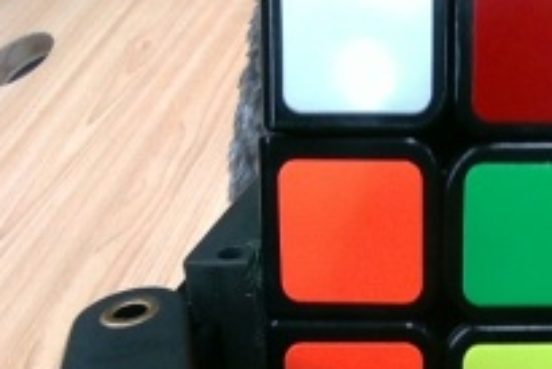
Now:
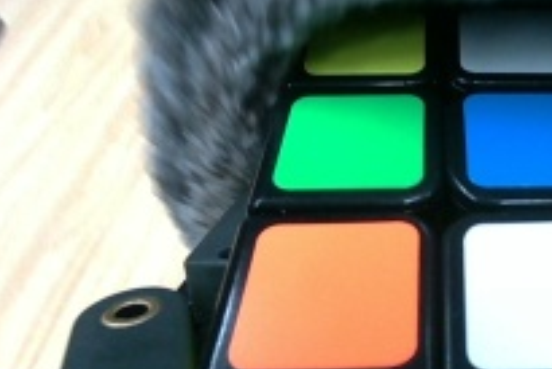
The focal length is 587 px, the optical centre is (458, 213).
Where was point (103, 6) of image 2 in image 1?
[147, 26]
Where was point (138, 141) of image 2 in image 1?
[179, 153]
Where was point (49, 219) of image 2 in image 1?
[93, 223]
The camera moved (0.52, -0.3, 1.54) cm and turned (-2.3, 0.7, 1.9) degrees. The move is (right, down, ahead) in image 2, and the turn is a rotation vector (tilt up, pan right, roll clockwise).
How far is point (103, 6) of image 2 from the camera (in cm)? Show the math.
Same point in image 1: (147, 26)
Lens distortion: small
Without the rotation = (147, 26) rotated by (2.3, -0.7, -1.9) degrees = (127, 9)
Shift in x = 127 - 103 = 24 px
Pixels from centre = 127 - 458 = -331 px
Depth = (focal length * move right - pixels from centre * move ahead) / shift = (587 * 0.52 - (-331) * 1.54) / 24 = (305.24 - (-509.74)) / 24 = 814.98 / 24 = 34.0 cm
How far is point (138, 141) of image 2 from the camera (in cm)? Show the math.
Same point in image 1: (179, 153)
Lens distortion: small
Without the rotation = (179, 153) rotated by (2.3, -0.7, -1.9) degrees = (167, 138)
Shift in x = 167 - 138 = 29 px
Pixels from centre = 167 - 458 = -291 px
Depth = (focal length * move right - pixels from centre * move ahead) / shift = (587 * 0.52 - (-291) * 1.54) / 29 = (305.24 - (-448.14)) / 29 = 753.38 / 29 = 26.0 cm
